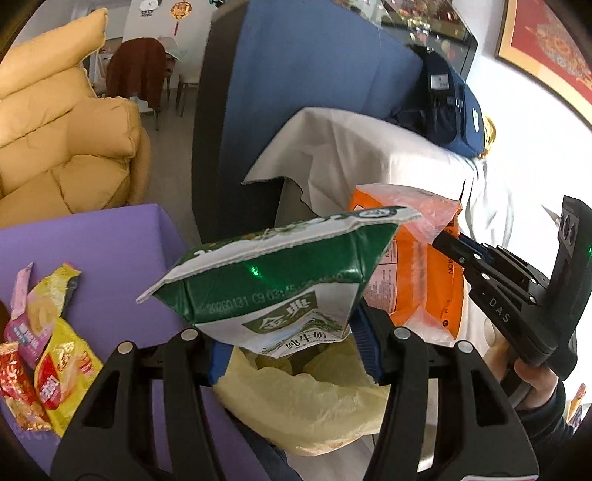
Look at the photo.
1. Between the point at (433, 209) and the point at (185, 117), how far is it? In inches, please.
108.2
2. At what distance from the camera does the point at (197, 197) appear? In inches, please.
31.9
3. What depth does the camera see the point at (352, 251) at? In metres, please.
0.067
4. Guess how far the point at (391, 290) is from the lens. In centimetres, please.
18.1
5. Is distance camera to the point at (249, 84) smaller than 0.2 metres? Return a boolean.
false
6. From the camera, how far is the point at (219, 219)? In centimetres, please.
57.2
